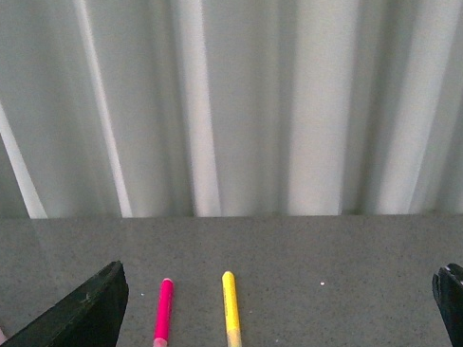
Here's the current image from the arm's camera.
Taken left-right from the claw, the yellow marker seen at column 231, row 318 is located 2.3cm left.
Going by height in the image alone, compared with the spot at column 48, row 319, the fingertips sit higher.
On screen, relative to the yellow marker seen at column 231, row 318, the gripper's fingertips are higher.
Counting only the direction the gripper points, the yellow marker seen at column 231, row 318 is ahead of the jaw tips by 23.3cm.
